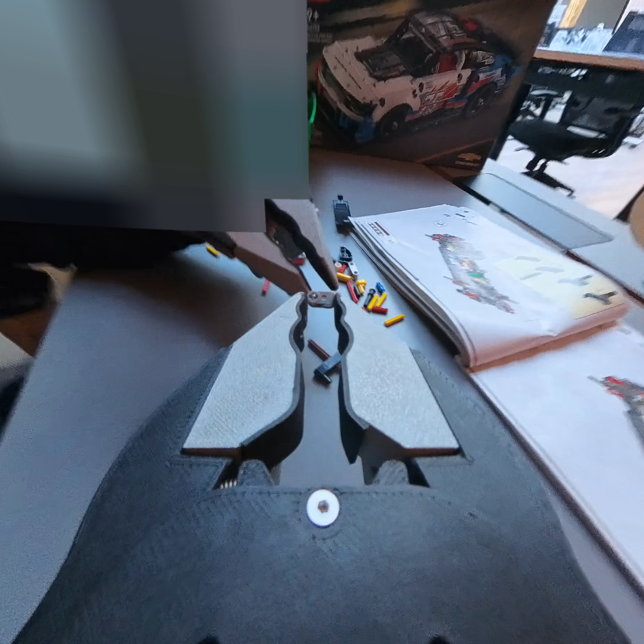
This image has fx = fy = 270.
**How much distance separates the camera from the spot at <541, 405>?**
20.7 cm.

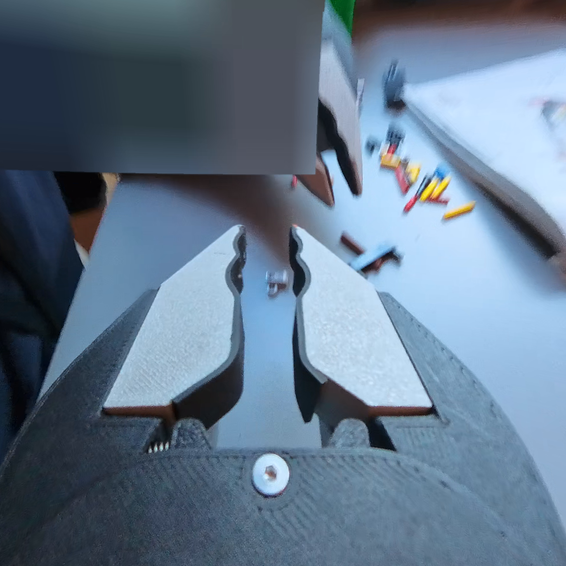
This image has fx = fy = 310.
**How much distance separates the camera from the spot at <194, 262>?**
10.7 cm.

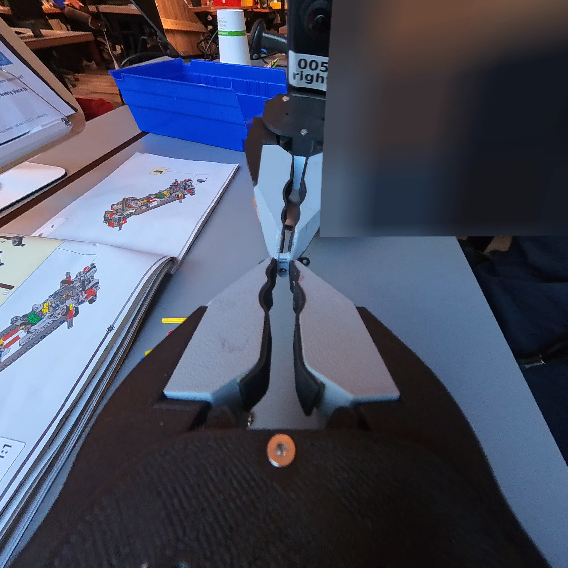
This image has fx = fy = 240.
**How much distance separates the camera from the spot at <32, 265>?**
23.4 cm.

